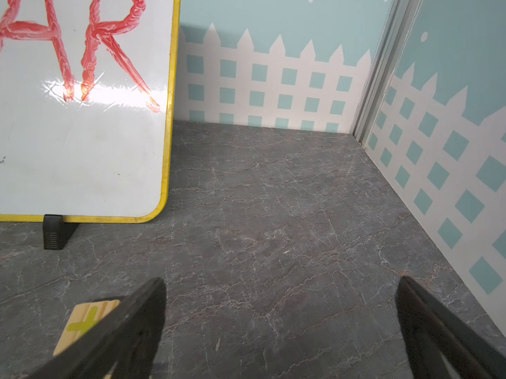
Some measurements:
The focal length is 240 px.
gripper tip distance to the whiteboard at pixel (51, 150): 0.252 meters
